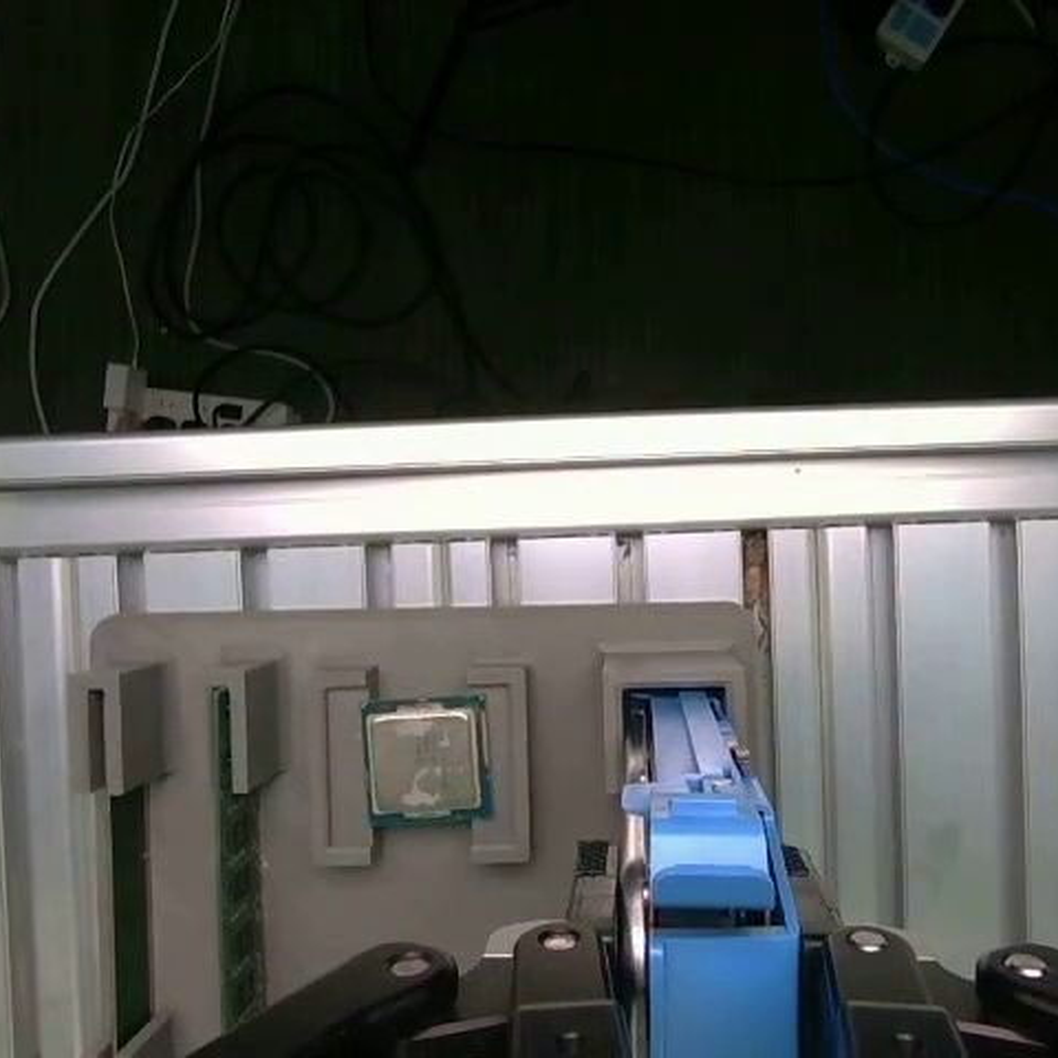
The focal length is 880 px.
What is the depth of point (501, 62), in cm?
108.7
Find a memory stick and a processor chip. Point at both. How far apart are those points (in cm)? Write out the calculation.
Memory stick: at (228, 862), depth ≈ 24.5 cm
Processor chip: at (424, 759), depth ≈ 25.6 cm
Offset in the image plane ≈ 6.0 cm
Depth offset = 25.6 - 24.5 = 1.1 cm
Distance = sqrt(offset in the image plane^2 + depth offset^2) = sqrt(6.0^2 + 1.1^2) = 6.1 cm
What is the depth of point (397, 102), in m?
1.090
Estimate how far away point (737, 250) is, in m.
1.098
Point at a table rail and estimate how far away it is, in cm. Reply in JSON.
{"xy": [646, 477], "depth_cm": 27.7}
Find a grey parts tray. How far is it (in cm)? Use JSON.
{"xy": [532, 642], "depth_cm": 26.8}
